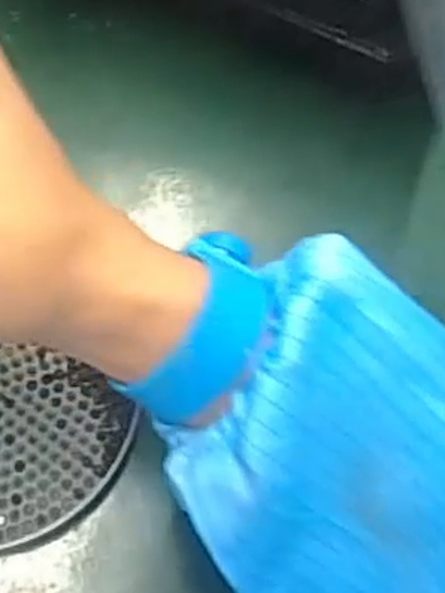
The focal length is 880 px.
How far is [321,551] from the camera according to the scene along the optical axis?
0.829ft

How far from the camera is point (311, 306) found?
0.222 metres

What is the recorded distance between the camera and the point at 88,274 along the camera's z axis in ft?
0.673

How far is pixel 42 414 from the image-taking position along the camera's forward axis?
0.310m

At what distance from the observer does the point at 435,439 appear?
23.6 centimetres

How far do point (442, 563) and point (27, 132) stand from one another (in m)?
0.156

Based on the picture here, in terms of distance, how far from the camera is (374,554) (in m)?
0.253

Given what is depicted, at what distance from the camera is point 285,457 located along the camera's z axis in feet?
0.739

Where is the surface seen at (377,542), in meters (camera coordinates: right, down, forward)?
(0.040, 0.065, 0.252)

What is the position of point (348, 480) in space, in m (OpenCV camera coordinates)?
(0.032, 0.048, 0.246)

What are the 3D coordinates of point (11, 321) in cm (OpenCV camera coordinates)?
(-4.9, 0.6, 20.2)

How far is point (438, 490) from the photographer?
24.1 centimetres

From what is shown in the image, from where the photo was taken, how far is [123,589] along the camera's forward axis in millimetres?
305
